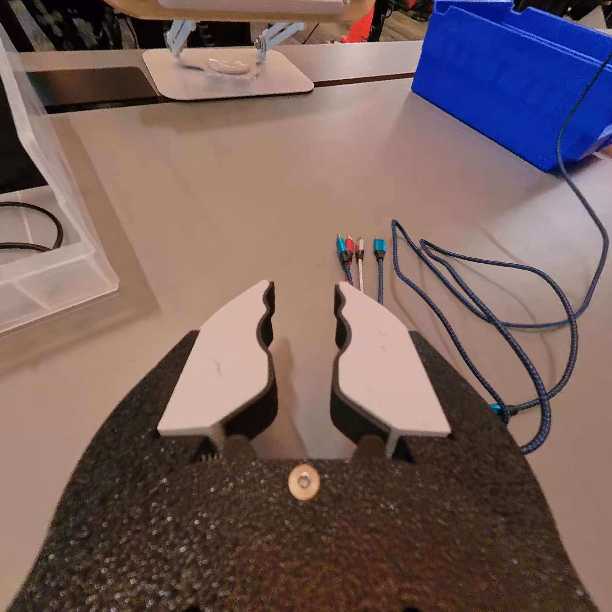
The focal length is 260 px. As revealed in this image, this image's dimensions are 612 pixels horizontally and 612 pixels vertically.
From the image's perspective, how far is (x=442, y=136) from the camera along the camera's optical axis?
1.225 feet

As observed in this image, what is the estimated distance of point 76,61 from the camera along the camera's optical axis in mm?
354

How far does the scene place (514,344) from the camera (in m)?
0.182

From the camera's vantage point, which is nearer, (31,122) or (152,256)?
(31,122)

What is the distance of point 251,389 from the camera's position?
0.071 meters

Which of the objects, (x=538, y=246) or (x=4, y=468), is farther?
(x=538, y=246)

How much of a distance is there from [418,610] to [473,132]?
0.527 m

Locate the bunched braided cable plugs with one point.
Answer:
(359, 246)

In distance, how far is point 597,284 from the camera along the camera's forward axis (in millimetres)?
248

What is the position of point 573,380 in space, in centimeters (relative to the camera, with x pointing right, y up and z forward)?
(19.9, -5.6, 19.1)

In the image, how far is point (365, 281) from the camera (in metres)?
0.217

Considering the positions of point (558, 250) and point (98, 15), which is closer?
point (558, 250)

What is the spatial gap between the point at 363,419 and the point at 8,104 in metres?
0.295

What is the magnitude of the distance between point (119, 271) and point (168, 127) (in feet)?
0.697

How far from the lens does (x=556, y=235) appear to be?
282mm

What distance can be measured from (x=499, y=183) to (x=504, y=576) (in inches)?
16.07

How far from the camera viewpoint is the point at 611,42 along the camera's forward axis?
37.6 cm

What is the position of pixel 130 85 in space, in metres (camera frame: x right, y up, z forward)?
(-0.230, 0.290, 0.337)
